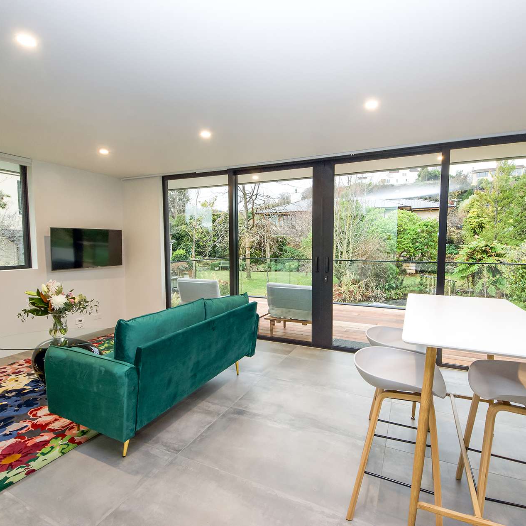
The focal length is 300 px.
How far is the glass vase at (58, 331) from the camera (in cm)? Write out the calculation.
Edge pixels: (60, 314), (56, 345)
True size ≈ 29.0 cm
Size in the image = sqrt((60 - 56)^2 + (345 - 314)^2) = 31 px
Distance from the camera = focal length * true size / size in the image = 300 * 29.0 / 31 = 280.6 cm
